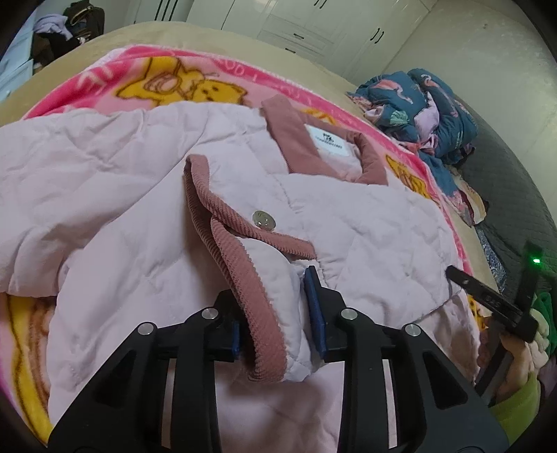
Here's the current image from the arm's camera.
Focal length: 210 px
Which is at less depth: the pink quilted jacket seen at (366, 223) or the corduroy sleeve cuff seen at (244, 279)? The nearer one is the corduroy sleeve cuff.
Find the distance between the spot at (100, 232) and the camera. Estimated at 0.095 m.
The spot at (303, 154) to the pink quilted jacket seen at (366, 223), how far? Looks like 0.111 m.
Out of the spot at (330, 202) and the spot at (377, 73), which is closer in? Going with the spot at (330, 202).
